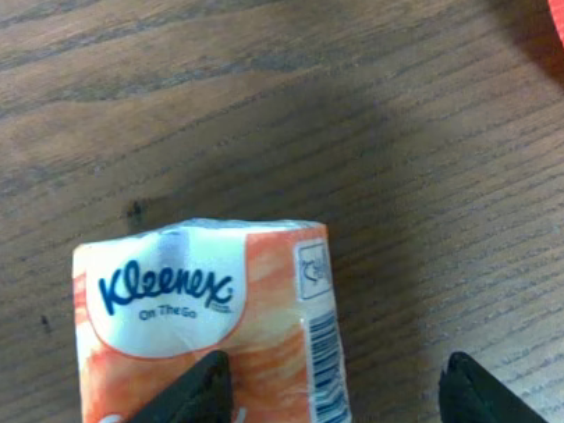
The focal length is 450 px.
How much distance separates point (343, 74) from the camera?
0.393 feet

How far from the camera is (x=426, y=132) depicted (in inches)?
4.53

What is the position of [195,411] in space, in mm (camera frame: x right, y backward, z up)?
(-14, -77, -34)

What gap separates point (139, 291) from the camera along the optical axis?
0.092 m

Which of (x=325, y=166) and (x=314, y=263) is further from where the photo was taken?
(x=325, y=166)

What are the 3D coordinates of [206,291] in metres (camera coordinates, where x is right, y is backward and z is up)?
(-0.014, -0.091, -0.016)

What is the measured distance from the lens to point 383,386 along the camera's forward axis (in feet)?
0.364

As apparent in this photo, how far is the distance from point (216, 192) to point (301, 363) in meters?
0.052

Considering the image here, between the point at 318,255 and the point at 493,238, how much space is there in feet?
0.158

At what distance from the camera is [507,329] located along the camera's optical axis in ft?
0.353

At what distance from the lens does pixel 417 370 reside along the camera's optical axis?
0.110 metres

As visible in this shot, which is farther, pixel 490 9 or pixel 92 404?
pixel 490 9

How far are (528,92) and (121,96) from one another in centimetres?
10.9

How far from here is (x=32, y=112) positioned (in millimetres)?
132

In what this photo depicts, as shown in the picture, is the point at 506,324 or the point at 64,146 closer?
the point at 506,324

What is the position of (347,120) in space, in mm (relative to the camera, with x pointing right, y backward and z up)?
(17, -119, 24)

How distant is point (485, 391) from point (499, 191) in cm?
5.8

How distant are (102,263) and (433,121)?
3.35 inches

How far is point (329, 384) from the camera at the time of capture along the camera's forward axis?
0.093m

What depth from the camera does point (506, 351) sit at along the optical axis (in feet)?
0.351
